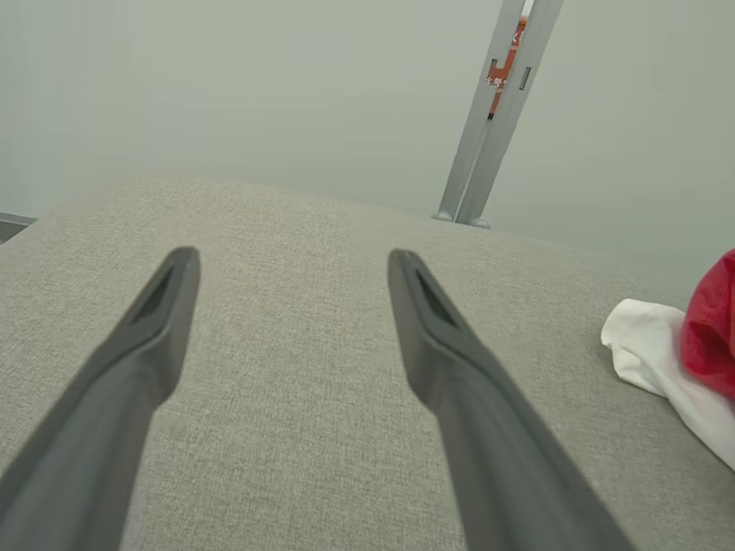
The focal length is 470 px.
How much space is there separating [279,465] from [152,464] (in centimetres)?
6.2

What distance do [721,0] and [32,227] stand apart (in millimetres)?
910

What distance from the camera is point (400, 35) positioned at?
2.299 feet

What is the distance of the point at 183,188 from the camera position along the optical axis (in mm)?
464

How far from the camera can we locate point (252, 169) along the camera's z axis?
2.636 feet

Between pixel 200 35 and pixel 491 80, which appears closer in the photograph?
pixel 200 35

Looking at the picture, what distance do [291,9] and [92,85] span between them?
36.3 cm

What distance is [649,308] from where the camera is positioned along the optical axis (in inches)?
14.29

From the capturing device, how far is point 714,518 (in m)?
0.273

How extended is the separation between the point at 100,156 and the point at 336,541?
80.5 centimetres

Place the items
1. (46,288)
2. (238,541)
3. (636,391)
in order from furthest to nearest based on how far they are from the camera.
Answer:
(636,391)
(46,288)
(238,541)

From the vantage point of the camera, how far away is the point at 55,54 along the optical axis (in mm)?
678

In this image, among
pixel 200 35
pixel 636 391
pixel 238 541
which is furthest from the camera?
pixel 200 35

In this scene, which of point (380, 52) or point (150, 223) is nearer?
point (150, 223)

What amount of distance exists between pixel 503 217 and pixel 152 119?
24.94 inches

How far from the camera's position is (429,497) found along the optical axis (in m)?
0.243

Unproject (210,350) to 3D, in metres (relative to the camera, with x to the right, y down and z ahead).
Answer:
(-0.095, 0.046, 0.280)

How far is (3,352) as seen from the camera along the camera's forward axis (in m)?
0.244

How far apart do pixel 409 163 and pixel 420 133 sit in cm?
5.5

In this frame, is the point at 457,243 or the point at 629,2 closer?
the point at 457,243

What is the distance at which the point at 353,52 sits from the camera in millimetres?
710

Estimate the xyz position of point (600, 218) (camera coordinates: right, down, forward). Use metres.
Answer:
(0.387, -0.098, 0.864)

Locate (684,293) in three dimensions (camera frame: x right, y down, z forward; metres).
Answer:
(0.287, 0.015, 0.484)
